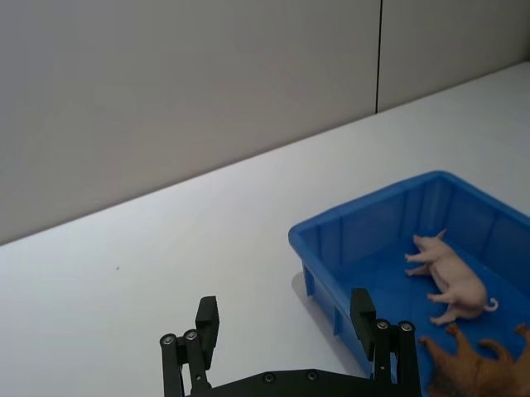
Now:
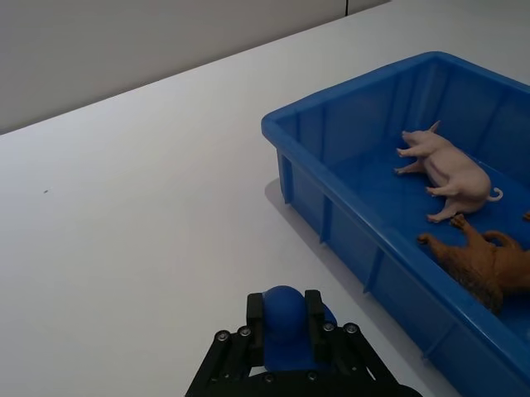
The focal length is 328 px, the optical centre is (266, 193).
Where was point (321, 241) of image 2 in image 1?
[335, 333]
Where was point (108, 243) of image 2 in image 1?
[163, 318]
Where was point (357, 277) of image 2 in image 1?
[363, 370]
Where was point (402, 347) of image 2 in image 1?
out of view
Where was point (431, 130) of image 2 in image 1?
[438, 237]
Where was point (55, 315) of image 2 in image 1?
[119, 377]
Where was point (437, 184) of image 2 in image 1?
[439, 290]
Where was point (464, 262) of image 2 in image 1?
[452, 369]
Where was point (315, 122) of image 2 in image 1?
[333, 232]
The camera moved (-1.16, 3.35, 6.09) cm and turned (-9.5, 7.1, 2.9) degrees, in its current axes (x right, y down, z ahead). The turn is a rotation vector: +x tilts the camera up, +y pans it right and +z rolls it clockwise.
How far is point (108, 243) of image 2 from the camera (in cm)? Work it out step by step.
In image 1: (163, 318)
Lens distortion: small
Corrected for the turn = (163, 318) rotated by (9.5, -7.1, -2.9) degrees = (128, 269)
Disparity in y = 269 − 243 = 26 px
Pixels from centre = 269 − 193 = 76 px
Depth = (focal length × move down − pixels from centre × move ahead) ÷ disparity = (328 × 3.35 − 76 × 6.09) ÷ 26 = (1098.8 − 462.84) ÷ 26 = 635.96 ÷ 26 = 24.5 cm
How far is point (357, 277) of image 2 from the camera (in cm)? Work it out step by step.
In image 1: (363, 370)
Lens distortion: small
Corrected for the turn = (363, 370) rotated by (9.5, -7.1, -2.9) degrees = (322, 298)
Disparity in x = 322 − 357 = -35 px
Pixels from centre = 322 − 266 = 56 px
Depth = (focal length × move right − pixels from centre × move ahead) ÷ disparity = (328 × (-1.16) − 56 × 6.09) ÷ (-35) = (-380.48 − 341.04) ÷ (-35) = -721.52 ÷ (-35) = 20.6 cm
